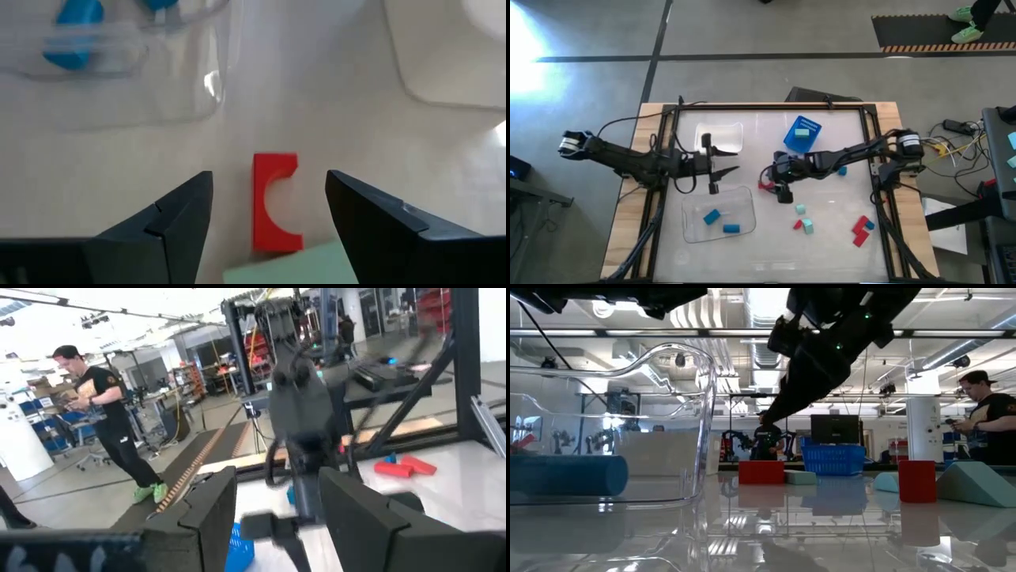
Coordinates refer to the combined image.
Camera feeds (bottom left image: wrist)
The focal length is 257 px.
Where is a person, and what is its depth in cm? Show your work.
Location: (106, 423)
Edge pixels: (58, 347), (165, 493)
Apparent size = √((165 − 58)² + (493 − 347)²) = 181 px
True size ≈ 166.7 cm
Depth = focal length × true size ÷ apparent size = 257 × 166.7 ÷ 181 = 236.7 cm
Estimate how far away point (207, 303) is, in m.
4.71
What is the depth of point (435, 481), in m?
0.49
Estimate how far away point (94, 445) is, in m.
4.99
